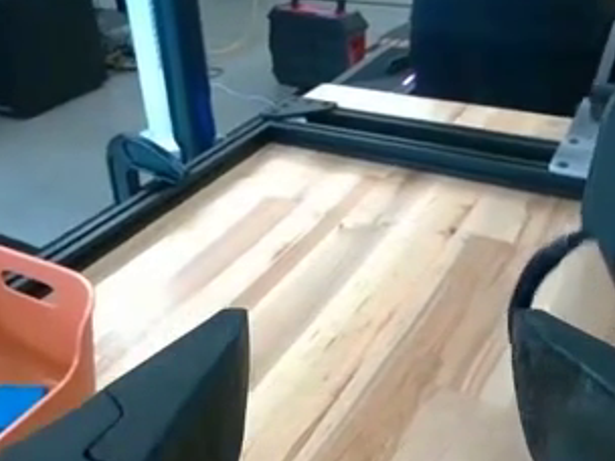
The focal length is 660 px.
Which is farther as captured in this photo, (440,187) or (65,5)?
(65,5)

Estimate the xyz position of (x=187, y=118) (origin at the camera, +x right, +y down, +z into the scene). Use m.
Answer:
(-0.409, -0.383, 2.255)

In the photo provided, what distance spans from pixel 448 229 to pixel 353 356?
16.6 centimetres

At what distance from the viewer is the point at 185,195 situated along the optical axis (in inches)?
23.11

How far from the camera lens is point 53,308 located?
1.185 feet

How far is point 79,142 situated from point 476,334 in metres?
2.889

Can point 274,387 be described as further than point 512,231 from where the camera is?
No

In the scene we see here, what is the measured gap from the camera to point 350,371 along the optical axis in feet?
1.266

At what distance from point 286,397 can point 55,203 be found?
2.358 meters

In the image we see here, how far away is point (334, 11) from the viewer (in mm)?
3298

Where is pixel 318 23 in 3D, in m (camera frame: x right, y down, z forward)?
(0.057, -1.025, 3.237)

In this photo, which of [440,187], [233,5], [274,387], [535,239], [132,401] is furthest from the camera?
[233,5]

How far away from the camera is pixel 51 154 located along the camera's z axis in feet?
9.590

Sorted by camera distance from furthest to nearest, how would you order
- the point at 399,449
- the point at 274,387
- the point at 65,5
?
1. the point at 65,5
2. the point at 274,387
3. the point at 399,449

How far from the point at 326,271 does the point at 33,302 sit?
0.198 metres

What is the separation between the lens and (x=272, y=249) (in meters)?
0.508

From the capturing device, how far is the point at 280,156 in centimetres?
65.2

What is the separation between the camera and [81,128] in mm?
3165

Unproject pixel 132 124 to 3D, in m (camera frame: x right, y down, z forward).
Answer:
(-0.841, -0.512, 3.186)

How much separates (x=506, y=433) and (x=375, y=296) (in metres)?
0.139

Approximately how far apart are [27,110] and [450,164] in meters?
3.157

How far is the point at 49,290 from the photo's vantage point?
1.215 feet

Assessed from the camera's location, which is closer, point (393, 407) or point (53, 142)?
point (393, 407)
